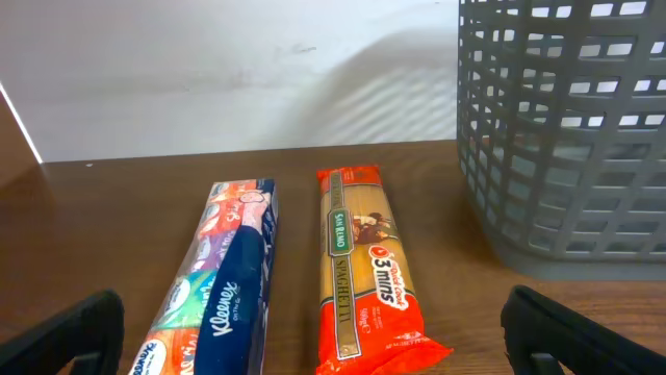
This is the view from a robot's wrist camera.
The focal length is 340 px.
> Tell me the distance between pixel (588, 90) and pixel (620, 218). [millimeters] Return JSON.
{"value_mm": 113}
> I'd like to know which is nearer the camera: pixel (332, 249) or pixel (57, 99). Return JSON.
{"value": "pixel (332, 249)"}
> Estimate the distance between the camera and pixel (520, 191). [millimeters] Return JSON.
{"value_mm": 295}
> Depth estimate for pixel (198, 115), please. [millimeters] Return JSON.
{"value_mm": 583}
> Pixel (588, 90) and pixel (620, 218): which of them is farther from the lens? Return JSON.
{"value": "pixel (620, 218)"}
